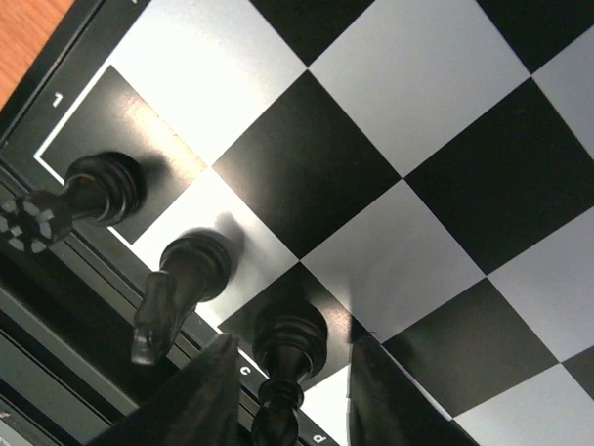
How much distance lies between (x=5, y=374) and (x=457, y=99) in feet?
0.61

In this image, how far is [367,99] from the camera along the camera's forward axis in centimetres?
8.1

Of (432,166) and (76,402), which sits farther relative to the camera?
(76,402)

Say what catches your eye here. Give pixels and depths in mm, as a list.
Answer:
- rook [101,186]: 87 mm
- bishop [290,351]: 93 mm
- knight [191,271]: 87 mm

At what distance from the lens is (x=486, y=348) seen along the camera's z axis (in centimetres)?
9.8

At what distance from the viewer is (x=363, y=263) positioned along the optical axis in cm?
9.4

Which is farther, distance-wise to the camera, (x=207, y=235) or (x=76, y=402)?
(x=76, y=402)

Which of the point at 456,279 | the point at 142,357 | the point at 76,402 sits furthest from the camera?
the point at 76,402

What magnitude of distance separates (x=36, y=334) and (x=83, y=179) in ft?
0.29

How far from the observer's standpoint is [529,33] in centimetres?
7.3

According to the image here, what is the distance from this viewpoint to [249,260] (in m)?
0.10

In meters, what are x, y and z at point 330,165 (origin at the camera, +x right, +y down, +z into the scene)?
(0.008, -0.013, 0.087)

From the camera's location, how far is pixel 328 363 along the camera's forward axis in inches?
4.15

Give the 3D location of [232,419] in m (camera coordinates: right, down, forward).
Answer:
(-0.015, 0.046, 0.089)

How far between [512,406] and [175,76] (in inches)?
4.72

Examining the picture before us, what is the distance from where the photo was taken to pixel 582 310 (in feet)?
0.30

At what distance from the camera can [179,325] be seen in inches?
3.22
